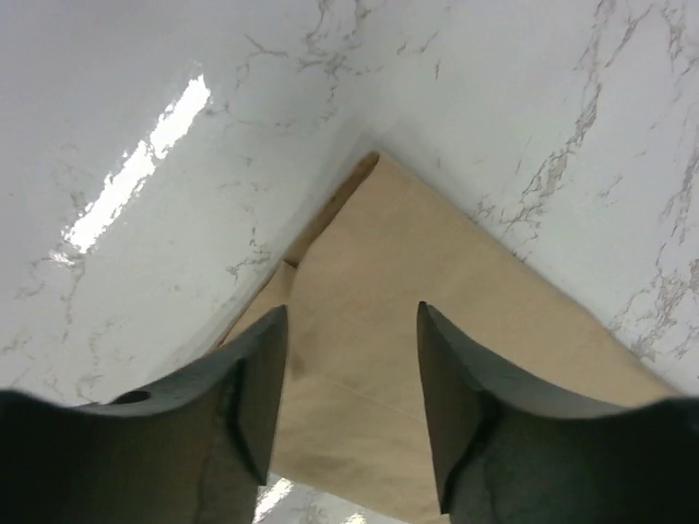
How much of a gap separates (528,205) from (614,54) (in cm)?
9.3

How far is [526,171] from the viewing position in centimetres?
24.8

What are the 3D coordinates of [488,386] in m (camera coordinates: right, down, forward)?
(0.025, 0.023, 0.079)

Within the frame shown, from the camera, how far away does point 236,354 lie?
99 mm

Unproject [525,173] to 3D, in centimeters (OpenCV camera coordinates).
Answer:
(9.9, -5.3, 24.8)

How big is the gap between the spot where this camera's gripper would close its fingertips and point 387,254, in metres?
0.10

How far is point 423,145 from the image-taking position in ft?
0.75

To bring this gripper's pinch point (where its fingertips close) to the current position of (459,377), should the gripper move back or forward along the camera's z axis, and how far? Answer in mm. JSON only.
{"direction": "back", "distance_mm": 62}

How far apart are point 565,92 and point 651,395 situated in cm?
26.5

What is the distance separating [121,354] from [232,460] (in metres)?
0.18

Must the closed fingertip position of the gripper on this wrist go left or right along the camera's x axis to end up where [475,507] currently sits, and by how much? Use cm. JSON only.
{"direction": "right", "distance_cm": 2.4}

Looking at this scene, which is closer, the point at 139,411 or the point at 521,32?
the point at 139,411

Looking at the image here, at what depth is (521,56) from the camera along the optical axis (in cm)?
22.2

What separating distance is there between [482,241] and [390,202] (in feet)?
0.21

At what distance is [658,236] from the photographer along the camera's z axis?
289 millimetres

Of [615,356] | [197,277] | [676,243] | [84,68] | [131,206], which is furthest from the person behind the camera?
[615,356]

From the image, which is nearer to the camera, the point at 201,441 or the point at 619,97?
the point at 201,441

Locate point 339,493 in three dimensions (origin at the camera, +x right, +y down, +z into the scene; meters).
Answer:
(-0.012, 0.166, 0.307)

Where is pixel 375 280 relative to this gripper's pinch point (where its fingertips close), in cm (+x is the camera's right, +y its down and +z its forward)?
(1.3, -0.9, 10.1)

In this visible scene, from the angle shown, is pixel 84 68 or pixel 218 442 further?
pixel 84 68

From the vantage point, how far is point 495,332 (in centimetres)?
28.6

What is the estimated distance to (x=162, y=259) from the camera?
218 millimetres

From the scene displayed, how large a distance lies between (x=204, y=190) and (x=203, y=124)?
1.22 inches

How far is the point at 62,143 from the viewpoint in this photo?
0.19m

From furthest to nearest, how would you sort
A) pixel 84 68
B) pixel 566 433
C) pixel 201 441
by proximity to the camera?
pixel 84 68
pixel 201 441
pixel 566 433

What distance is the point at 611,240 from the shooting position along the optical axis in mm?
280

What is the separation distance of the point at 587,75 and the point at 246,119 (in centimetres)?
18.6
